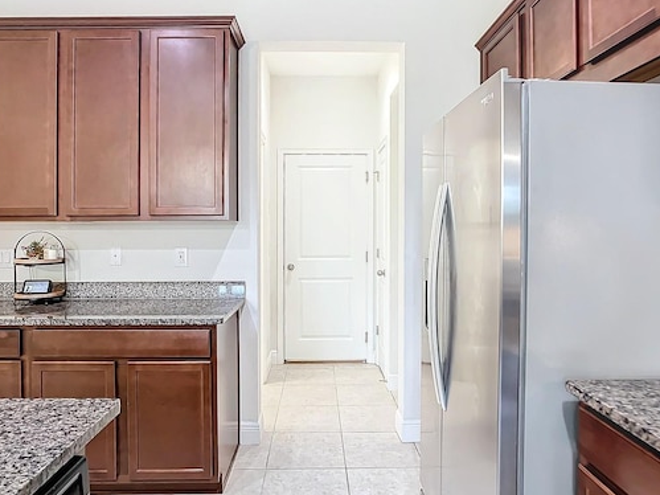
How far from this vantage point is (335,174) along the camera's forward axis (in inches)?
182

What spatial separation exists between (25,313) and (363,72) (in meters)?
3.24

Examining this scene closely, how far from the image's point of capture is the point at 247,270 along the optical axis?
3008mm

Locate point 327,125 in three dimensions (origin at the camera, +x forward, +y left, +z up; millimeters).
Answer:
(4548, 25, 1137)

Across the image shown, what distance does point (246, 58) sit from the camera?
294 centimetres

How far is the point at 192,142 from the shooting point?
2.63 metres

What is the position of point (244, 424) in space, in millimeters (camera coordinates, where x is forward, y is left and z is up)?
(3068, 521, -1064)

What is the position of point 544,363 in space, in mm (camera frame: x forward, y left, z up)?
(1453, -613, -329)

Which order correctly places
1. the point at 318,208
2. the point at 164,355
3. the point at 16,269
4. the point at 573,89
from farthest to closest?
the point at 318,208 → the point at 16,269 → the point at 164,355 → the point at 573,89

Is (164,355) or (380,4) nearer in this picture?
(164,355)

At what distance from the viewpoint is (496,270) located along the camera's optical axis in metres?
1.47

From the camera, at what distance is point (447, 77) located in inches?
118

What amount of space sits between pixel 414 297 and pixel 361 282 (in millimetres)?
1728

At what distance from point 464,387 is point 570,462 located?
377 millimetres

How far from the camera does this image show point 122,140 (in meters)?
2.63

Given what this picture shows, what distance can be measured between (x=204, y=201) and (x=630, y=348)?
79.9 inches

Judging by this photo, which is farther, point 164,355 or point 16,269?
point 16,269

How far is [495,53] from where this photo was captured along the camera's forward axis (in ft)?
8.69

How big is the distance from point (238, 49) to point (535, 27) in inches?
65.2

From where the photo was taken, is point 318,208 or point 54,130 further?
point 318,208

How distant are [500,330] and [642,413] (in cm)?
38

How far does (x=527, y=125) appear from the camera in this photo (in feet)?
4.59

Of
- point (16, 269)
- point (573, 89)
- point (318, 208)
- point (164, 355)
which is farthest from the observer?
point (318, 208)
